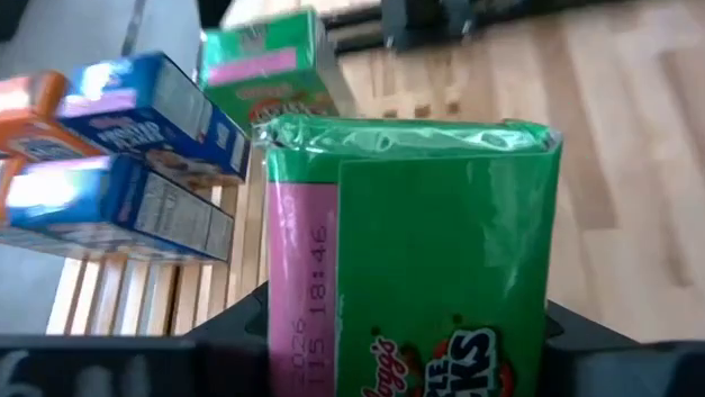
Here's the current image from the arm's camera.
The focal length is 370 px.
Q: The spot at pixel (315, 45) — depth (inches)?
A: 8.0 inches
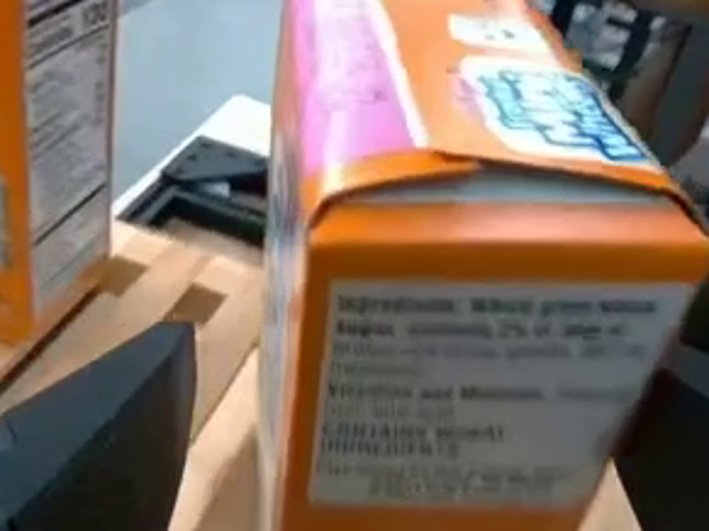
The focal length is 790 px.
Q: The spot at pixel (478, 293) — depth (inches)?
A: 3.0 inches
